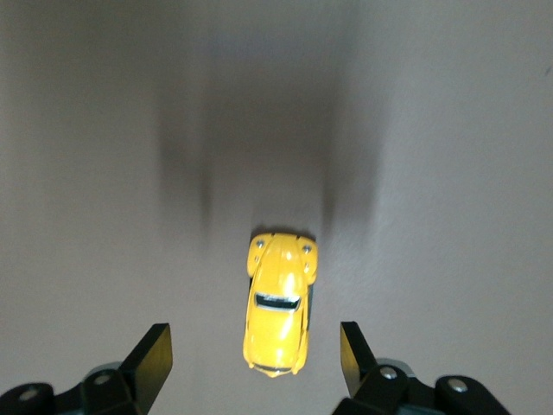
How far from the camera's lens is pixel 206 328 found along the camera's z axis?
0.256m

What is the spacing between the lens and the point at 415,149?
21.3cm

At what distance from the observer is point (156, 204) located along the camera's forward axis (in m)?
0.239

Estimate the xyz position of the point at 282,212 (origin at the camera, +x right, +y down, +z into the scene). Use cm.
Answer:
(0.2, 0.2, 23.1)

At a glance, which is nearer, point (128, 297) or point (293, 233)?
point (293, 233)

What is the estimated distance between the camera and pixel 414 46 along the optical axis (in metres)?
0.200

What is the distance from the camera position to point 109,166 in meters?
0.236

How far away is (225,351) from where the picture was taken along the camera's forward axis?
259 mm

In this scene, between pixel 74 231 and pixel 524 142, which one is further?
pixel 74 231

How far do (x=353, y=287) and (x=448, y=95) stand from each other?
140 millimetres

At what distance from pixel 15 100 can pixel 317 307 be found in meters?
0.260

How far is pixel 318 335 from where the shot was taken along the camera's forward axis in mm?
248

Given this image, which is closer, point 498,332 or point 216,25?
point 216,25

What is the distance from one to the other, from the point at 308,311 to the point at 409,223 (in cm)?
9.1

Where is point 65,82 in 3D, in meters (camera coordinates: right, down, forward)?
(-0.146, -0.086, 0.226)

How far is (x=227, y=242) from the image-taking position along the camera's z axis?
0.240m

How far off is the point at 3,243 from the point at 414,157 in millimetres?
311

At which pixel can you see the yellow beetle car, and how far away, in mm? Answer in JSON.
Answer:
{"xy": [279, 303], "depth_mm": 202}
